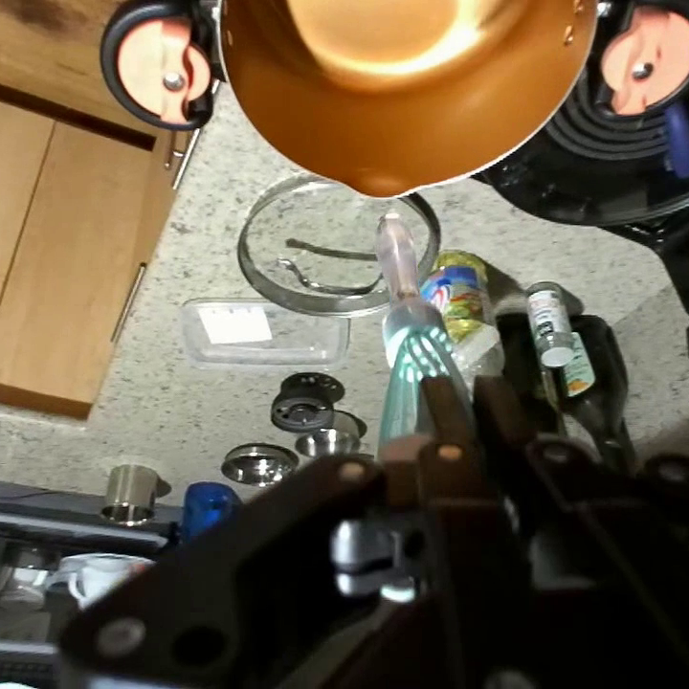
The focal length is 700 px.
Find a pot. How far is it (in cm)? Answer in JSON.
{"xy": [398, 89], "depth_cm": 56.7}
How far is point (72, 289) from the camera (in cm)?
139.6
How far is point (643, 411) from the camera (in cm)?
90.3
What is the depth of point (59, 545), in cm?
152.0
